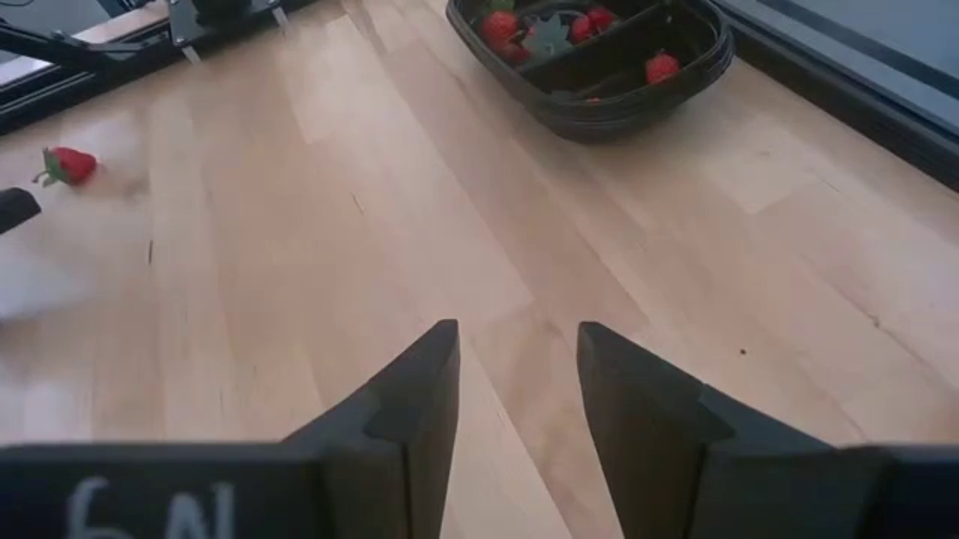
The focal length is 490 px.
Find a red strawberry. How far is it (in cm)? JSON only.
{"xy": [664, 60], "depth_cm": 36.0}
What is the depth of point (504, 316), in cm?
28.8
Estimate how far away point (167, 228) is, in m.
0.40
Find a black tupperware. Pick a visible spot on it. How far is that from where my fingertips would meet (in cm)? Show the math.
Where the fingertips would meet: at (527, 353), depth ≈ 10.9 cm
Black tupperware: at (580, 83), depth ≈ 37.0 cm
Ahead = object depth − fingertip depth = 37.0 − 10.9 = 26.1 cm
Right of the fingertips ≈ 6.6 cm
Down from the fingertips ≈ -16.1 cm
Straight-line distance = √(ahead² + right² + down²) = √(26.1² + 6.6² + (-16.1)²) = 31.4 cm
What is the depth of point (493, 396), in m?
0.26
